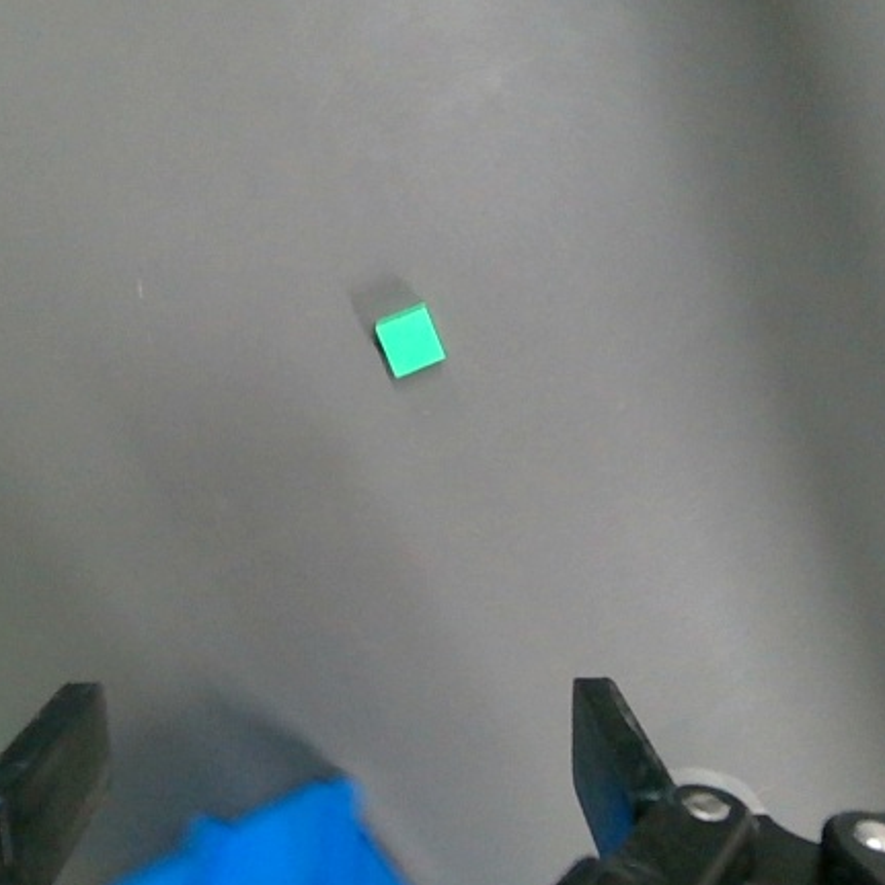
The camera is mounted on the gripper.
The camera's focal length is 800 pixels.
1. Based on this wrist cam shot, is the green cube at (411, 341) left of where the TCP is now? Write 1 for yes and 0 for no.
0
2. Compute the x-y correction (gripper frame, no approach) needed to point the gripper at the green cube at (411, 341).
right by 0.023 m / up by 0.090 m
